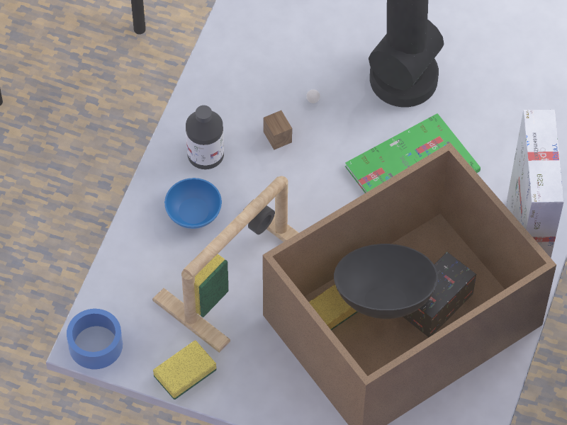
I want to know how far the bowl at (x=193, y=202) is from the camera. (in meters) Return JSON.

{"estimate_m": 3.92}

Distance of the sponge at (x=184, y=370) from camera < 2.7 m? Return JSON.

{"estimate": false}

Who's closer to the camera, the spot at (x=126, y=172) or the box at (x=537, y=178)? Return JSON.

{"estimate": "box at (x=537, y=178)"}

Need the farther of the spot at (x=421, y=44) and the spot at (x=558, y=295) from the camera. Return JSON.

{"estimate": "spot at (x=558, y=295)"}

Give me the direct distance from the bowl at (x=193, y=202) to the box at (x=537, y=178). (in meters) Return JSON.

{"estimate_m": 0.68}

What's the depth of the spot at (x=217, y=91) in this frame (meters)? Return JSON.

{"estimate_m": 4.06}

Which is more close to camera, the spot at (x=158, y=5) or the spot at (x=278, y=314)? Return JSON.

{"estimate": "spot at (x=278, y=314)"}

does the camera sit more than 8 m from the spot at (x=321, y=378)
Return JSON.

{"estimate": false}

